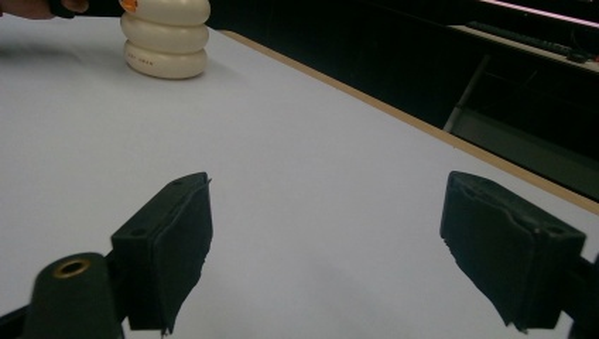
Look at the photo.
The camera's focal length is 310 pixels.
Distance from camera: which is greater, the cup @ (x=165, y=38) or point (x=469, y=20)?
point (x=469, y=20)
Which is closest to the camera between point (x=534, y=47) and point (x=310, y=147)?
point (x=310, y=147)
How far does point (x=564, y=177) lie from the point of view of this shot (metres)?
1.437
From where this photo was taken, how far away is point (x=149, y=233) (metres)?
0.064
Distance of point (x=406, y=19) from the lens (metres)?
1.098
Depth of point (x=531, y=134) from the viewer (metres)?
1.499
